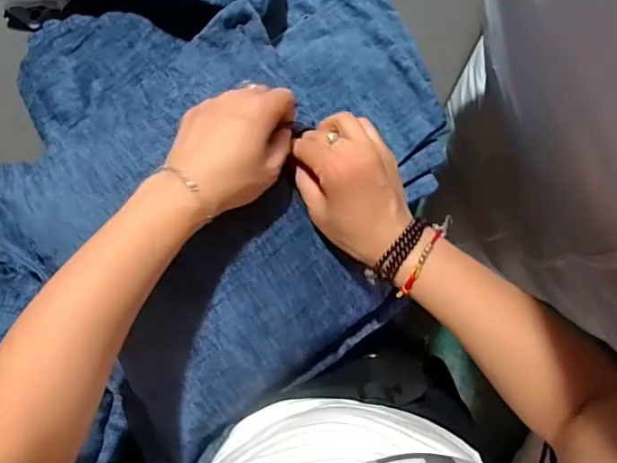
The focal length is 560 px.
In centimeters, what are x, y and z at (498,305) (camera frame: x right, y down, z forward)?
(13.7, 5.1, 38.1)

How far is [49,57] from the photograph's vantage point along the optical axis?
1.846 feet

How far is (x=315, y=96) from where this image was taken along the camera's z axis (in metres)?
0.568

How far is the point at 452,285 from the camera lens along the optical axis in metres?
0.395

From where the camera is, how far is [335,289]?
0.456 m

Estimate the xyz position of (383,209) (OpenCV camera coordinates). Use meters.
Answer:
(0.056, -0.017, 0.409)

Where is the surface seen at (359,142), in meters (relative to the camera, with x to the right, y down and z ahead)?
(0.039, -0.068, 0.419)

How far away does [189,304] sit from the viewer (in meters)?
0.416

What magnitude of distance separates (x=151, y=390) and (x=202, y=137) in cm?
21.1

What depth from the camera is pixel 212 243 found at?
16.30 inches

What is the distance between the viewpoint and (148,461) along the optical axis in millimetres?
440

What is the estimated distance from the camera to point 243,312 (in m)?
0.419

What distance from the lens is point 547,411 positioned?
1.174 feet
